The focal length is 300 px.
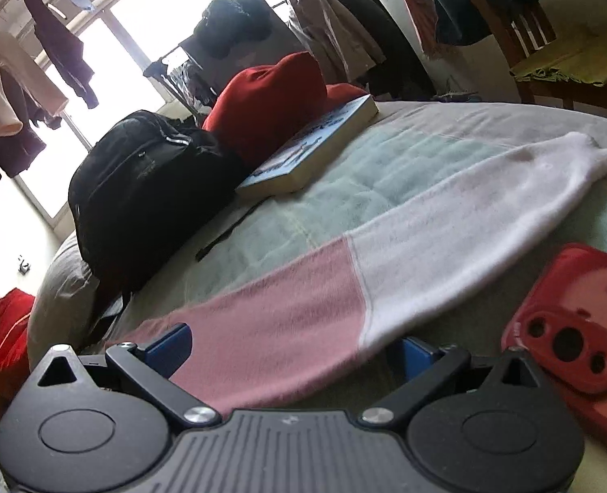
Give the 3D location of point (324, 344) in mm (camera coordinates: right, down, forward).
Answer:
(12, 53, 158)

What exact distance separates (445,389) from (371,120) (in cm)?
50.2

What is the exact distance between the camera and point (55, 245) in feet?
6.67

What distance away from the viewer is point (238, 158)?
0.56m

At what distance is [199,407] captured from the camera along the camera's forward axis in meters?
0.06

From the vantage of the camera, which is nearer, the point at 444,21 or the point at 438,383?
the point at 438,383

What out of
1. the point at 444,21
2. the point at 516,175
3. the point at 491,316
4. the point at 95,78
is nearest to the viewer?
the point at 491,316

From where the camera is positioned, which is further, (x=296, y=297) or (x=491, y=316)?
(x=296, y=297)

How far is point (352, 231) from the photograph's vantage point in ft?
0.78

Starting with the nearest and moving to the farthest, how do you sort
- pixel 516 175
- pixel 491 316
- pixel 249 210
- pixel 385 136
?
pixel 491 316
pixel 516 175
pixel 385 136
pixel 249 210

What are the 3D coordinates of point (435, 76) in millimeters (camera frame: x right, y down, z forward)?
(839, -1071, 1551)

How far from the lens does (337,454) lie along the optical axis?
0.05m

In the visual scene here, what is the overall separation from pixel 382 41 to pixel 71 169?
2.58 m

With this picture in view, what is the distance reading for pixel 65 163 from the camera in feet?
6.40

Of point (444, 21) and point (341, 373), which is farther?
point (444, 21)

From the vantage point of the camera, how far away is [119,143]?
0.53 metres

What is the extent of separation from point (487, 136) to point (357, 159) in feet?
0.56

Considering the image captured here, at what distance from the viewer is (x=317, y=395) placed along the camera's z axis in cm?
13.7

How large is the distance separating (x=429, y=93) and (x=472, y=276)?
75.38 inches

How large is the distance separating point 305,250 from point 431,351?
0.18 m

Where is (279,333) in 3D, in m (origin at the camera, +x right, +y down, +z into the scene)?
(-0.015, 0.055, 0.187)

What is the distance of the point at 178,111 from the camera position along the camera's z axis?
6.728ft

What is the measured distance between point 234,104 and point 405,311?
676mm
